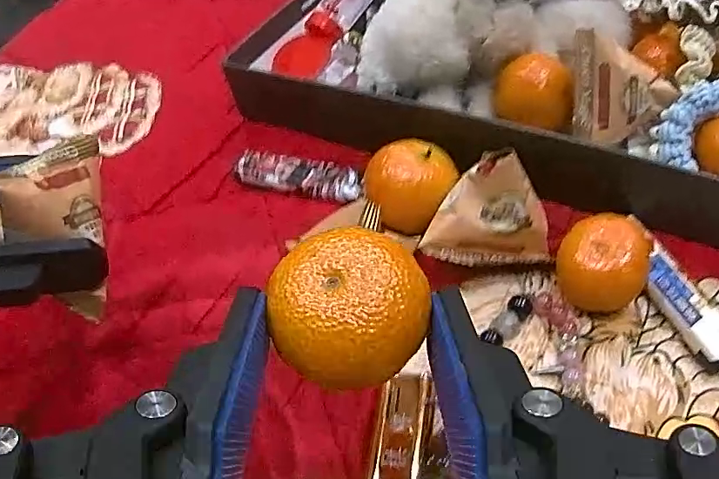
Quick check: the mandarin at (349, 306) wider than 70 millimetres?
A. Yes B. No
B. No
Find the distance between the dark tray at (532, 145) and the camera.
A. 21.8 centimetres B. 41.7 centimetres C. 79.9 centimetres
A. 21.8 centimetres
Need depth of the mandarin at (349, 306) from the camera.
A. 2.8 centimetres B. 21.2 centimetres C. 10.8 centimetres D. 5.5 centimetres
C. 10.8 centimetres
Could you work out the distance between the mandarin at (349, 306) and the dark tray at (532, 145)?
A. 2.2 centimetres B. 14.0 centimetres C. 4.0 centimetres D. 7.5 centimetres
B. 14.0 centimetres
